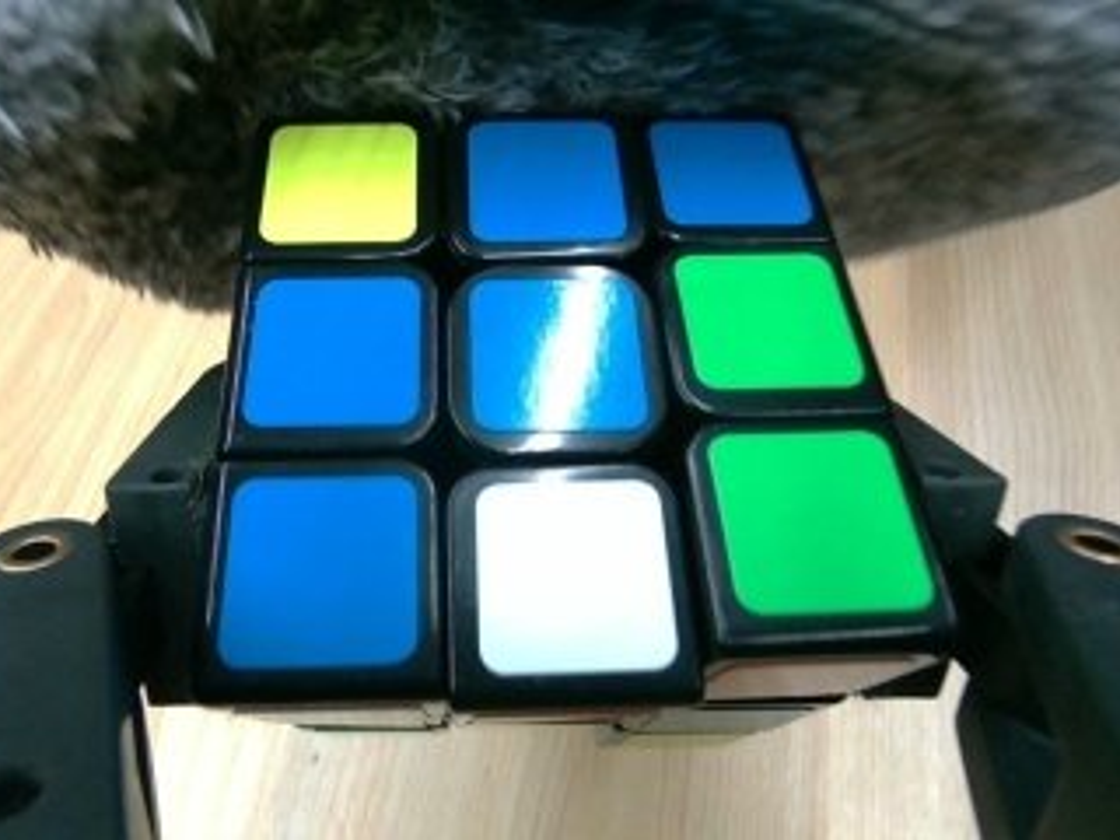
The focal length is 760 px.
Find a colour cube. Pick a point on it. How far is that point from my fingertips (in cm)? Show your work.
Where the fingertips would meet: at (537, 433), depth ≈ 11.2 cm
Colour cube: at (568, 509), depth ≈ 6.8 cm
Ahead = object depth − fingertip depth = 6.8 − 11.2 = -4.4 cm
Right of the fingertips ≈ -0.1 cm
Down from the fingertips ≈ 0.6 cm
Straight-line distance = √(ahead² + right² + down²) = √((-4.4)² + (-0.1)² + 0.6²) = 4.4 cm
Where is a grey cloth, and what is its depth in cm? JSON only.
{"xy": [43, 117], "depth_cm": 8.3}
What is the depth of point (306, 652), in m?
0.06
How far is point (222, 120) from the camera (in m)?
0.09
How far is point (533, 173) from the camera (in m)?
0.08
